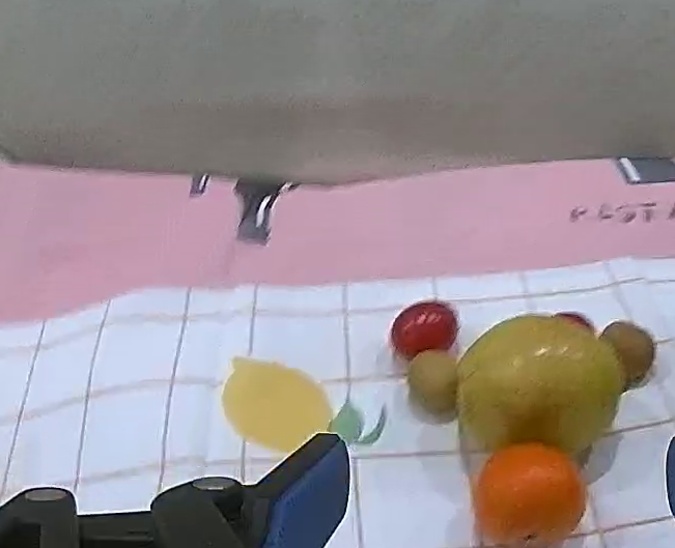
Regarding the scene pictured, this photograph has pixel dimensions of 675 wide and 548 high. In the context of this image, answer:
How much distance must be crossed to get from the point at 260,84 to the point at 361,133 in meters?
0.077

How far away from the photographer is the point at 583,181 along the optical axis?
0.490m

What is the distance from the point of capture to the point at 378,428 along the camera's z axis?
1.130 ft

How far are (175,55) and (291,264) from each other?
185mm

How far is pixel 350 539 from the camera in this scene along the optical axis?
0.304m

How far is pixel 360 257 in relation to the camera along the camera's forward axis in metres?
0.442

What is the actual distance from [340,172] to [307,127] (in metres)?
0.039

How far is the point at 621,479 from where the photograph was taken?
1.008 ft

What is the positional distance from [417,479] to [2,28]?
1.432ft

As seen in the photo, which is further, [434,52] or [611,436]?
[434,52]

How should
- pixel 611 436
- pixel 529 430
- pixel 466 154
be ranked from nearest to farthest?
pixel 529 430, pixel 611 436, pixel 466 154

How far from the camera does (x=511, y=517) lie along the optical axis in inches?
10.73

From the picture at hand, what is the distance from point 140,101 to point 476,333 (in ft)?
0.973

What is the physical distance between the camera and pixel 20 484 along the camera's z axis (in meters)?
0.350

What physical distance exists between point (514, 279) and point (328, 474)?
30.8cm

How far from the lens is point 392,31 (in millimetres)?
500

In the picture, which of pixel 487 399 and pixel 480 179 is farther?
pixel 480 179

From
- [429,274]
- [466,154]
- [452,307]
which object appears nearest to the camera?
[452,307]

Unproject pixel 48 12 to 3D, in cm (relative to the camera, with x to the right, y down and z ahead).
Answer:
(-21.6, -18.3, 51.1)

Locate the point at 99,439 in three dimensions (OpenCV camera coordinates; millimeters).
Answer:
(-117, 78, 355)

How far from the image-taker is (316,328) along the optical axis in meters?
0.399

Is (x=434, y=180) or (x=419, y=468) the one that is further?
(x=434, y=180)

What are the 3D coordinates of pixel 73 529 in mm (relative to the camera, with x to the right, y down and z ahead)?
(-35, 32, 91)
